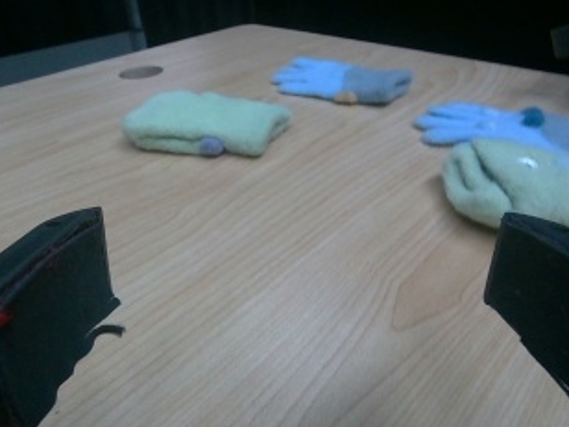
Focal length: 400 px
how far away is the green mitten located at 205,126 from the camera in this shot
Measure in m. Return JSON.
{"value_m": 0.275}
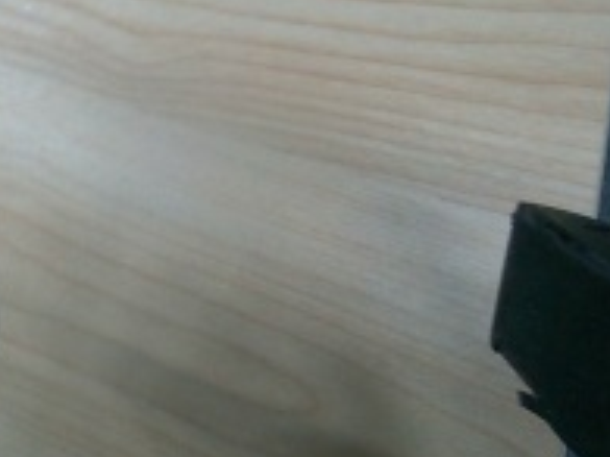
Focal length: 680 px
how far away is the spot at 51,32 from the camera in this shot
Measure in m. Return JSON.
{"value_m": 0.148}
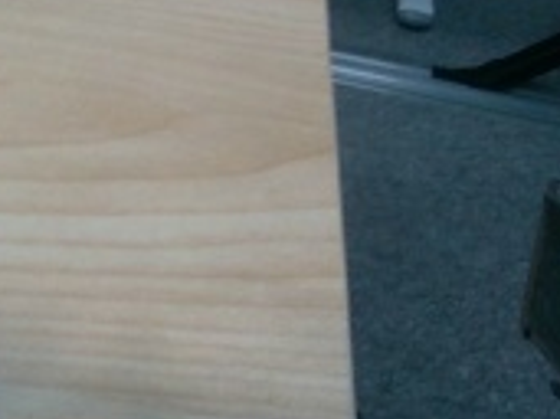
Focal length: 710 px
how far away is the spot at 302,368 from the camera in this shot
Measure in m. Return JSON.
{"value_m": 0.142}
